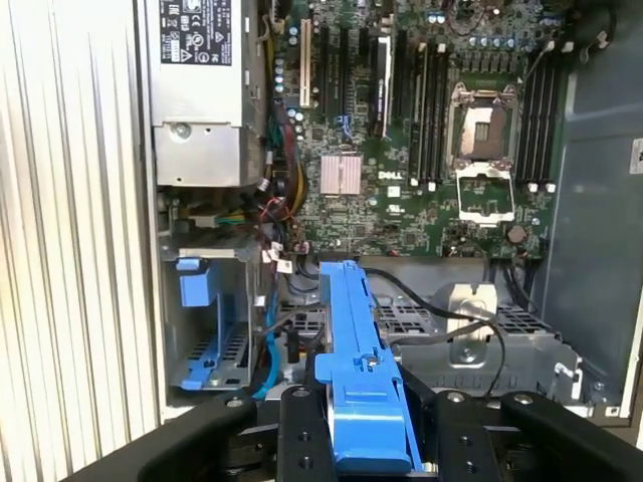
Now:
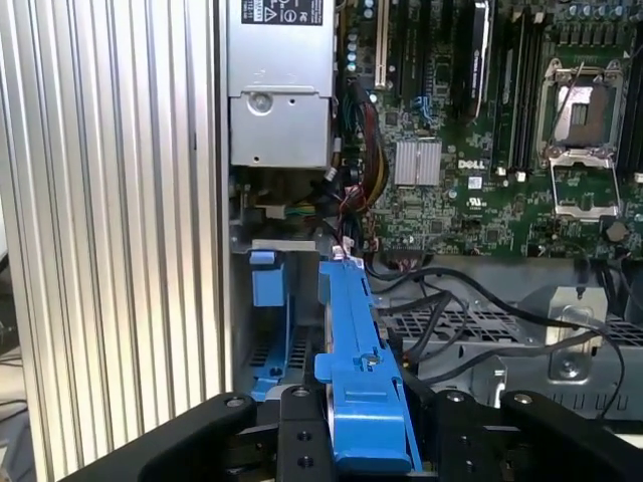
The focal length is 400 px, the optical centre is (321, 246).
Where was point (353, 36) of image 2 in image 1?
[279, 61]
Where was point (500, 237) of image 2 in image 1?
[417, 239]
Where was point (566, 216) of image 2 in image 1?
[470, 221]
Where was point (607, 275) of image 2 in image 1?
[512, 272]
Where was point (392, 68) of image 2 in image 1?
[315, 90]
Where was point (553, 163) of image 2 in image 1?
[459, 174]
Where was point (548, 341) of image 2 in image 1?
[448, 331]
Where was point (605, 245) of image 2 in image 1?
[508, 246]
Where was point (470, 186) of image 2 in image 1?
[390, 194]
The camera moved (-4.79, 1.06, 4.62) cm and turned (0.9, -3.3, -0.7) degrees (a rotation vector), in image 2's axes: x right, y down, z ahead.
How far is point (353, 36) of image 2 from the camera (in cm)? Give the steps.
In image 1: (279, 61)
Lens distortion: small
Corrected for the turn = (279, 61) rotated by (-0.9, 3.3, 0.7) degrees = (305, 69)
Shift in x = 305 - 353 = -48 px
Pixels from centre = 305 - 321 = -16 px
Depth = (focal length × move right - pixels from centre × move ahead) / shift = (400 × (-4.79) - (-16) × 4.62) / (-48) = (-1916 - (-73.92)) / (-48) = -1842.08 / (-48) = 38.4 cm
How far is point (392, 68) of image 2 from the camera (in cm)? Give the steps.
In image 1: (315, 90)
Lens distortion: small
Corrected for the turn = (315, 90) rotated by (-0.9, 3.3, 0.7) degrees = (340, 97)
Shift in x = 340 - 392 = -52 px
Pixels from centre = 340 - 321 = 19 px
Depth = (focal length × move right - pixels from centre × move ahead) / shift = (400 × (-4.79) - 19 × 4.62) / (-52) = (-1916 - 87.78) / (-52) = -2003.78 / (-52) = 38.5 cm
